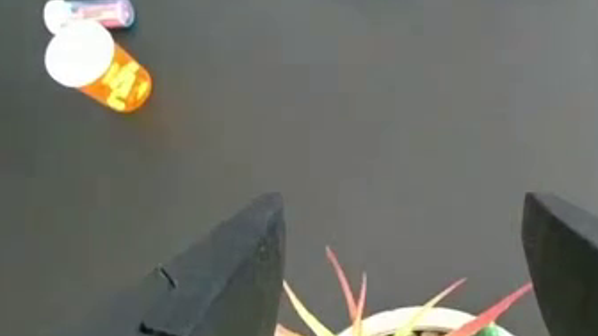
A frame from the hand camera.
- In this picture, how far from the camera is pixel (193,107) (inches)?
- About 17.6 in
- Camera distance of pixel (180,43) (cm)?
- About 46.5 cm
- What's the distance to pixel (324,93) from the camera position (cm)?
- About 42.1 cm
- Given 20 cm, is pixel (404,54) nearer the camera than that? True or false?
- False
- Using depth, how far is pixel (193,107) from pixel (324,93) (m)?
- About 0.102 m
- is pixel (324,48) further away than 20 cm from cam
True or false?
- True
